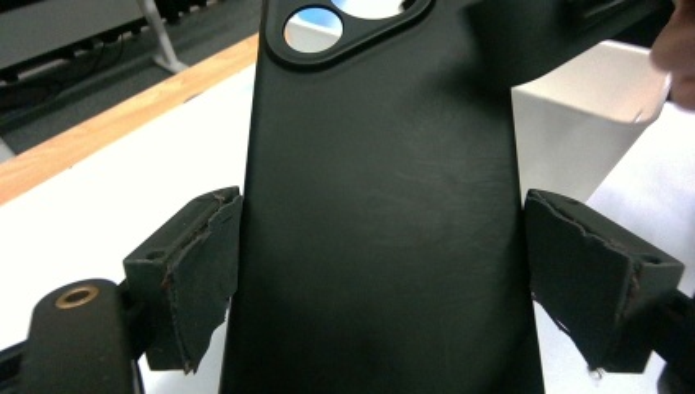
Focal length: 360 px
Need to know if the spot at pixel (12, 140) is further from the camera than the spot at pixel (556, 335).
Yes.
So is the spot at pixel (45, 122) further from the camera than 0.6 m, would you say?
Yes.
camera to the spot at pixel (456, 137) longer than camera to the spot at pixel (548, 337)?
No.
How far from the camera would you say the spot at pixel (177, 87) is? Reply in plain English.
The z-distance from the camera to the spot at pixel (177, 87) is 0.440 m.
